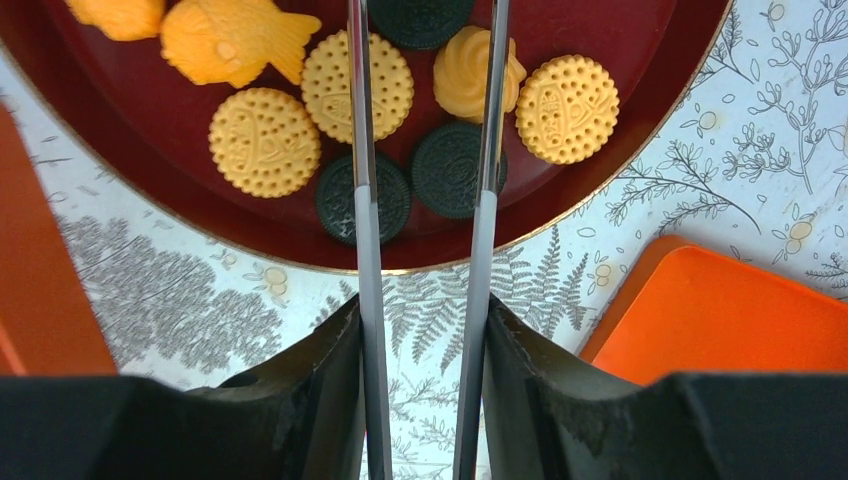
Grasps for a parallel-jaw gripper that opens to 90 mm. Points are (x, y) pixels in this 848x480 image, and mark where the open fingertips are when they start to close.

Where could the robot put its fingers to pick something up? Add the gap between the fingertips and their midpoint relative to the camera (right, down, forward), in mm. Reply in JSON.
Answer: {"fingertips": [[688, 291], [694, 193]], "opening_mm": 59, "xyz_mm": [146, 0, 239]}

